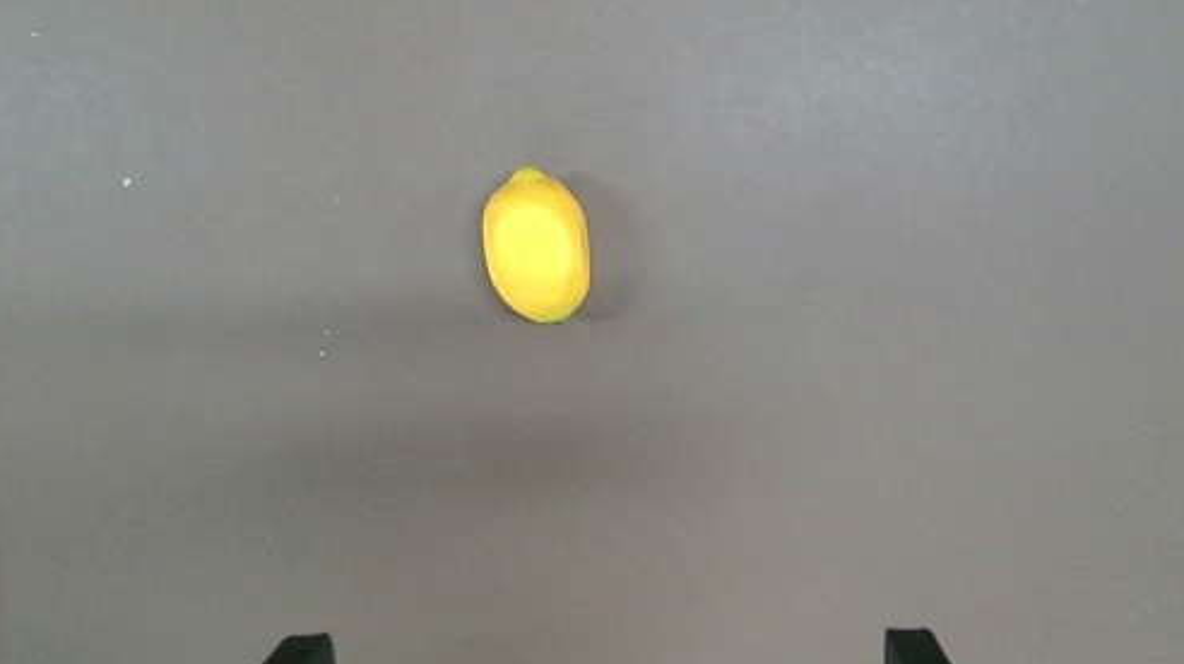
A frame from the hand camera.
Q1. Okay, and how long is the lemon?
A1. about 8.8 centimeters

Q2. Tell me if the lemon would slide into a 10 centimeters opening without touching the sides.
A2. yes

